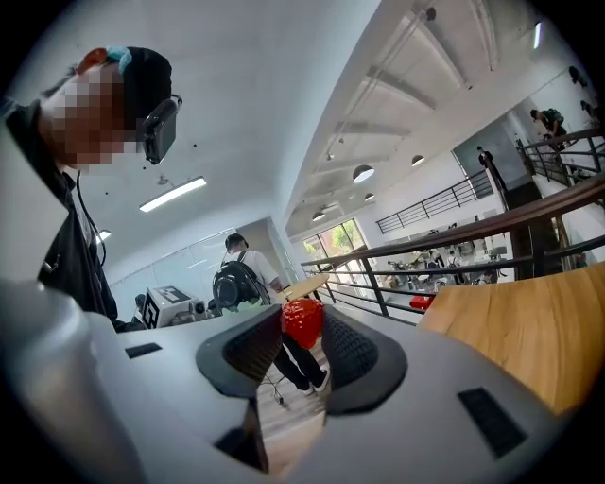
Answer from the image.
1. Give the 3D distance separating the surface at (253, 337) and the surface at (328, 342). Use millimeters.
Approximately 52mm.
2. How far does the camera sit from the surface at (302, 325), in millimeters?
Looks like 99mm.
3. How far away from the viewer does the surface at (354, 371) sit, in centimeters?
It's about 6.1cm away.
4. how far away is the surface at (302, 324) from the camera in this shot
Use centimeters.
About 9.9cm.
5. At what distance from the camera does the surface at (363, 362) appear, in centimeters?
Looks like 5.7cm.
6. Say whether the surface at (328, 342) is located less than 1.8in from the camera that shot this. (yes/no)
No.
